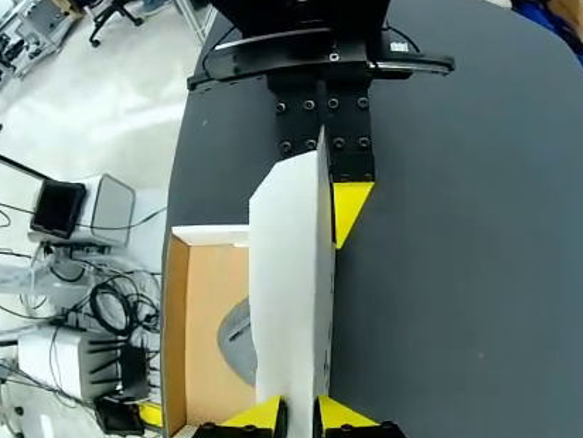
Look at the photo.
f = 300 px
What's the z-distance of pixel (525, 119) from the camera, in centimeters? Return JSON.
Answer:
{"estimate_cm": 29.5}
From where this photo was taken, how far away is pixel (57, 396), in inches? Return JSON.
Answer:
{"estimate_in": 38.5}
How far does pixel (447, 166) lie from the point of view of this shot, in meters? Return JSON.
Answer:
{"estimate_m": 0.284}
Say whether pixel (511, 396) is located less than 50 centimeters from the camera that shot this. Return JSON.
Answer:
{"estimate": true}
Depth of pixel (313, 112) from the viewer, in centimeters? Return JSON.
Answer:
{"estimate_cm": 14.2}
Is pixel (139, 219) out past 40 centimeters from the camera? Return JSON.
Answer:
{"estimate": true}
